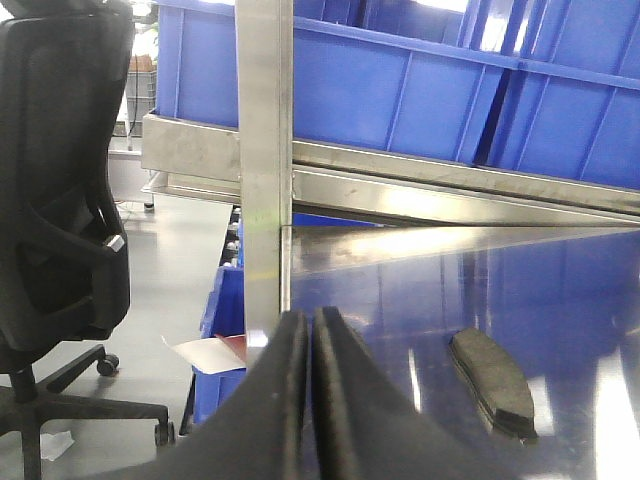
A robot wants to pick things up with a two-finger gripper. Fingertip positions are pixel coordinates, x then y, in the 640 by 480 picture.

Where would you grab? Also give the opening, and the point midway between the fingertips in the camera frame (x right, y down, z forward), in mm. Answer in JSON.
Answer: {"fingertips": [[453, 380], [530, 377]], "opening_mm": 58, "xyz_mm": [135, 117, 368]}

